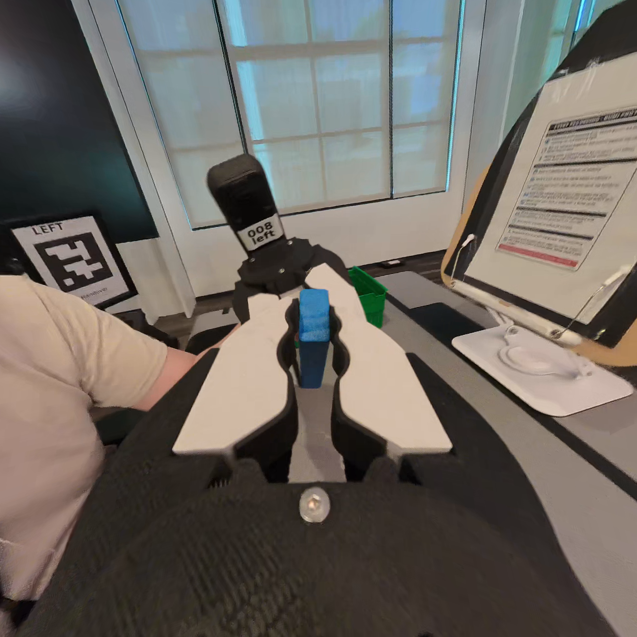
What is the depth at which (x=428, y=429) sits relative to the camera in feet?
0.223

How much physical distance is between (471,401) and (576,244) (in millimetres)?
255

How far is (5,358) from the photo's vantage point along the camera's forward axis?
0.965ft

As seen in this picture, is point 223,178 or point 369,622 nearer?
point 369,622

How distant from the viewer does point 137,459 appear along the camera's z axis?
0.062 meters

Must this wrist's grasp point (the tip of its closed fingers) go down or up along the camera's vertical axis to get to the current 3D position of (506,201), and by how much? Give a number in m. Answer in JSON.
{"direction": "up", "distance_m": 0.180}

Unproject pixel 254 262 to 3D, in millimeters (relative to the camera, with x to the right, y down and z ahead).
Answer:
(-61, -54, 256)

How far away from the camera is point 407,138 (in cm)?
291.3

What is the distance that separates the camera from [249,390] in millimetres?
79

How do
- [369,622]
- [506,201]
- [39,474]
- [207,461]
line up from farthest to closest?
[506,201] > [39,474] > [207,461] > [369,622]

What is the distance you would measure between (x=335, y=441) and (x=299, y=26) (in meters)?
3.427

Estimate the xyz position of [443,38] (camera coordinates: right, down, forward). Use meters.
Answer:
(1.216, -2.736, 2.610)

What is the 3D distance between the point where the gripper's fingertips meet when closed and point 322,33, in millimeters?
3387

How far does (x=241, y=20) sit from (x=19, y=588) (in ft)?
11.136

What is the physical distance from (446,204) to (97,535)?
384.7cm

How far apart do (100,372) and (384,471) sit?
448mm

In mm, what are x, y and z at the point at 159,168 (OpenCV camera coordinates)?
(-1460, -1381, 2453)

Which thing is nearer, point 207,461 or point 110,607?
point 110,607

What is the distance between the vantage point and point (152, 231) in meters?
1.365

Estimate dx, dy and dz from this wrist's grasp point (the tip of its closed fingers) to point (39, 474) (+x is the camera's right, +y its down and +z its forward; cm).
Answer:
(-31.9, 18.6, 16.2)

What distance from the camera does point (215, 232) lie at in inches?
109.45

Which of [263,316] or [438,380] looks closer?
[438,380]

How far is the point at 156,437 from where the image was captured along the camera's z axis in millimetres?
66

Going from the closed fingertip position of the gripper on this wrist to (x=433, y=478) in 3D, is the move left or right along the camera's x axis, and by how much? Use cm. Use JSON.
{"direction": "right", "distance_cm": 2.6}

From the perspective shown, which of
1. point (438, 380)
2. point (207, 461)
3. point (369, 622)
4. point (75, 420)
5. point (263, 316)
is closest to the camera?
point (369, 622)

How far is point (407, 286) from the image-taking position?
858 mm
